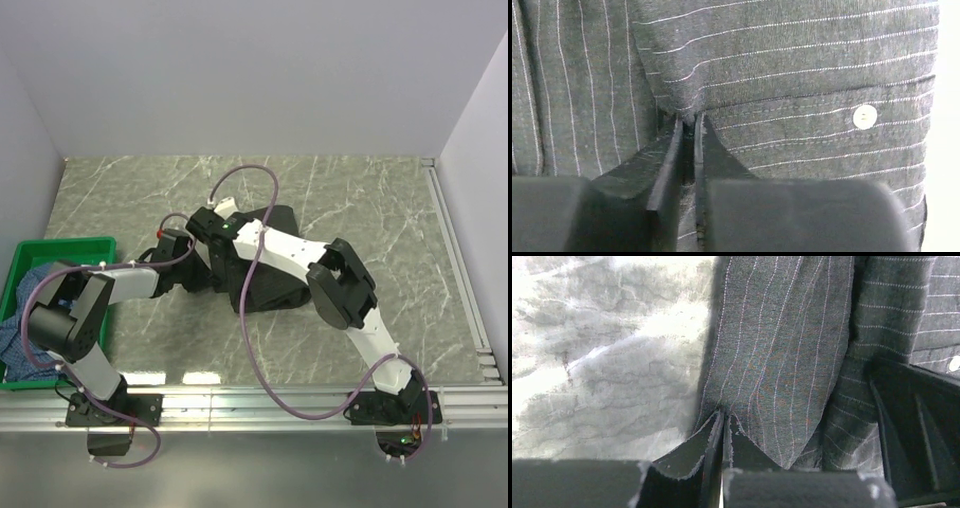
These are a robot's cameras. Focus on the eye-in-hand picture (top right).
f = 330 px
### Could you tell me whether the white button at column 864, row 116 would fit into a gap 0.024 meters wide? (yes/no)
Yes

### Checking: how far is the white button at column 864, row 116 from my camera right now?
Its depth is about 15.7 centimeters.

